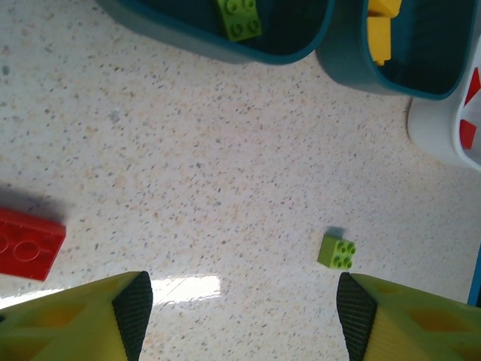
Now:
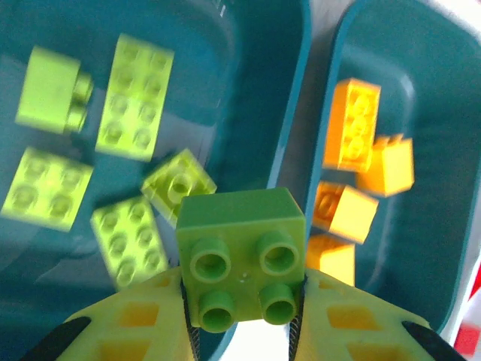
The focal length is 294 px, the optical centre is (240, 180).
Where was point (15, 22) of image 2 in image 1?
out of view
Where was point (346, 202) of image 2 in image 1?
out of view
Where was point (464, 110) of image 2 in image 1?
out of view
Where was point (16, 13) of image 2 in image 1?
out of view
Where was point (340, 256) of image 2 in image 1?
[380, 23]
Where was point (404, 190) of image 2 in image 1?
out of view
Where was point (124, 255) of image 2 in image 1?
out of view
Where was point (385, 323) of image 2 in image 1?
on the gripper
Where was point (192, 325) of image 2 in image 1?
on the gripper
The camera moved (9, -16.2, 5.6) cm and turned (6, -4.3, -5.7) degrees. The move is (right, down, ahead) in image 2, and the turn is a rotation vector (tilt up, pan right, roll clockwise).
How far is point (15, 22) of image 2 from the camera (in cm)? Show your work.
In image 1: out of view, so can't triangulate
Estimated depth ~ 15.0 cm
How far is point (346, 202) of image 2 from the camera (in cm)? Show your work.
In image 1: out of view, so can't triangulate
Estimated depth ~ 21.5 cm
